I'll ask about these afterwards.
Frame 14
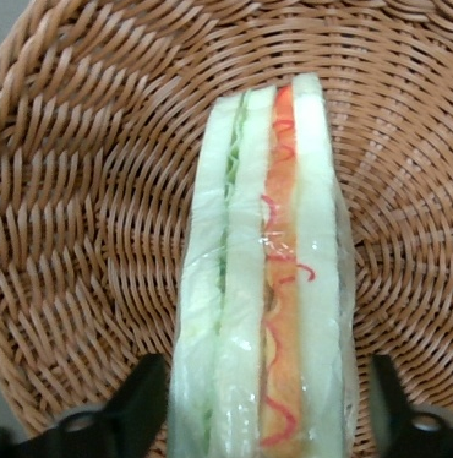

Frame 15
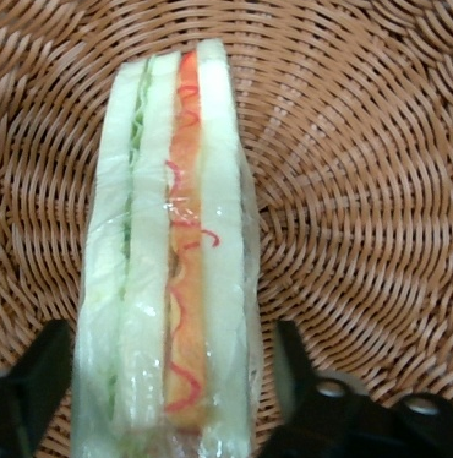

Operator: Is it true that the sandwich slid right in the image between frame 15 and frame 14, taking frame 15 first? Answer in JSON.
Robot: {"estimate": "yes"}
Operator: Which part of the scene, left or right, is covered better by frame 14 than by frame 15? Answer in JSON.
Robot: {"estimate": "left"}
